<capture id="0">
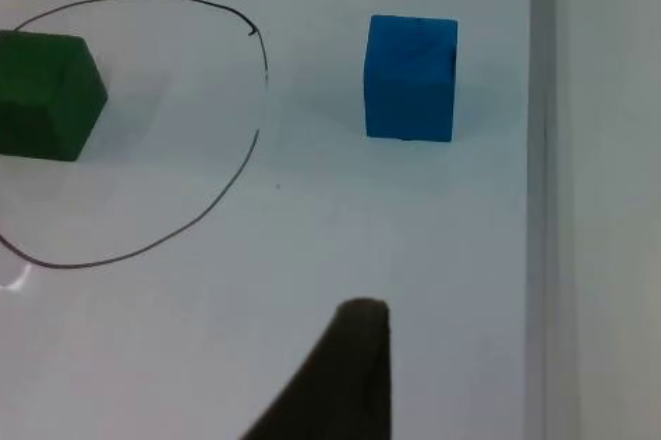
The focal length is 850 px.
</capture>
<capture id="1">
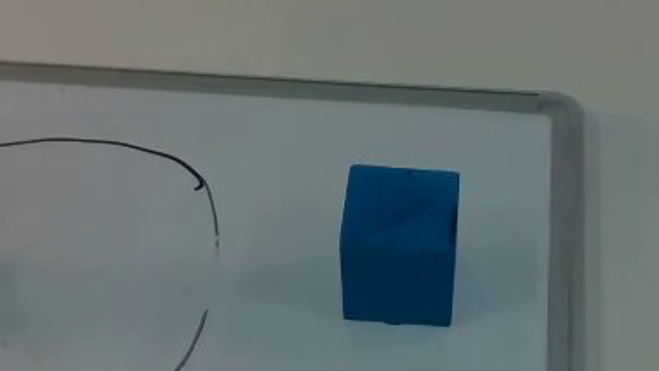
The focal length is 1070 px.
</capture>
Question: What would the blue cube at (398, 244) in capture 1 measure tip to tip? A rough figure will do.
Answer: That's around 68 mm.

